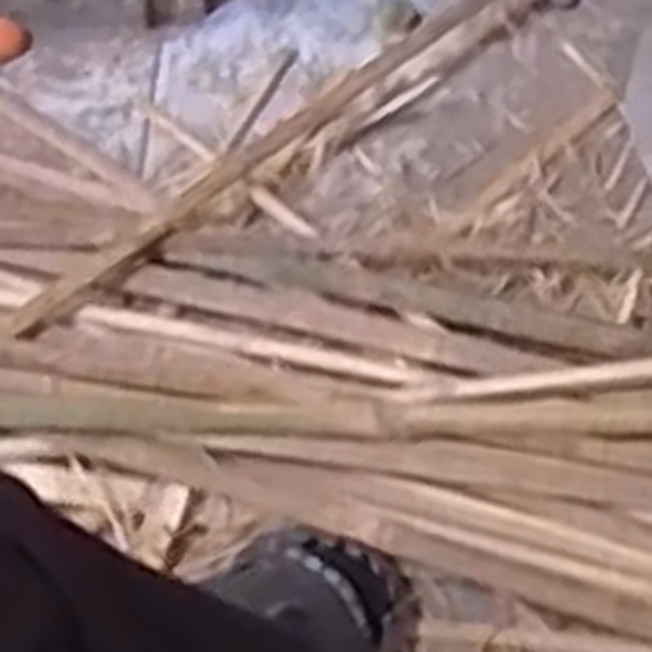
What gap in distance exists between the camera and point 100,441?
3.664 feet

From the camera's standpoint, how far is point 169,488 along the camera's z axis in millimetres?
1106

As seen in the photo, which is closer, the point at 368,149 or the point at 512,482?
the point at 512,482

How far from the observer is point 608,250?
1.238 meters

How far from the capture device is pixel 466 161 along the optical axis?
130.7cm

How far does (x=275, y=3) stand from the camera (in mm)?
1406

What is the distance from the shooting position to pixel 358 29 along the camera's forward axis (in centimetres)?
139.1

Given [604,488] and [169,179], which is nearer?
[604,488]

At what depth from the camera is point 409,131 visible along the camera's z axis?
4.339ft

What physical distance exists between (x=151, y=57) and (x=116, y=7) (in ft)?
0.173

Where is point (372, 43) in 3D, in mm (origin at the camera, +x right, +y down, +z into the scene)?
(42, -253, 1384)

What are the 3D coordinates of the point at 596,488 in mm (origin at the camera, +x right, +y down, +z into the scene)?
(192, 115, 1100)

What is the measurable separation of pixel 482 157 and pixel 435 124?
5.2cm

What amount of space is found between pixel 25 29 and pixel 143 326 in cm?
34.2

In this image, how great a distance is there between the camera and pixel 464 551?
1089mm

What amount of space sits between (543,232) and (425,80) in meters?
0.188

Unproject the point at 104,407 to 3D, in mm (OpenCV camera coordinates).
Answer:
(-159, 58, 1118)

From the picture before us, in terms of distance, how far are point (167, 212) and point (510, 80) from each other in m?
0.341

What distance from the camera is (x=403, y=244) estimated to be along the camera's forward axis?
48.59 inches

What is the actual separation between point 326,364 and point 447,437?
11.0 centimetres

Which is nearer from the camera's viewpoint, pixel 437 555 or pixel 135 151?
pixel 437 555
